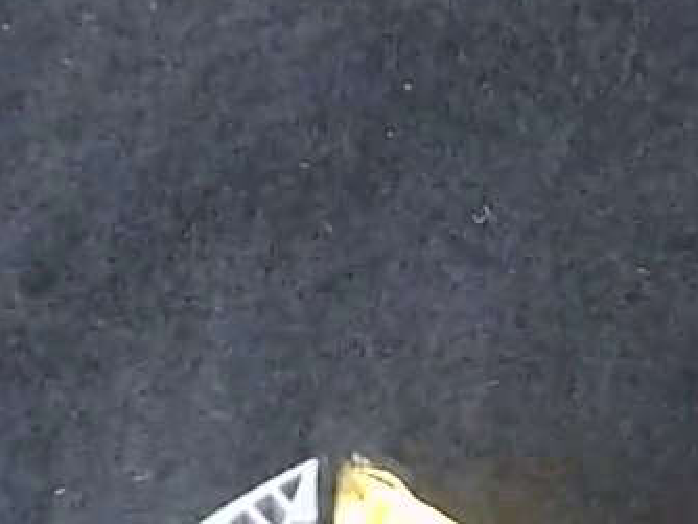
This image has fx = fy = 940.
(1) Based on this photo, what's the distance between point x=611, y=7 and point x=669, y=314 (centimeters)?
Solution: roughly 5.3 cm
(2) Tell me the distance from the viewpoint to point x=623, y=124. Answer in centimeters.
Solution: roughly 15.3 cm
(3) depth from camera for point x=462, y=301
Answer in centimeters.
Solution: roughly 14.8 cm
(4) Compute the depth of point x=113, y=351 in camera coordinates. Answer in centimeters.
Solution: roughly 15.1 cm
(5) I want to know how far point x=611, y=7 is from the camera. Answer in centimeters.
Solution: roughly 15.9 cm
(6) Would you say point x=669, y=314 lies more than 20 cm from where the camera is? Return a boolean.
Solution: false
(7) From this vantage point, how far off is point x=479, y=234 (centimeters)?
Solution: roughly 15.1 cm
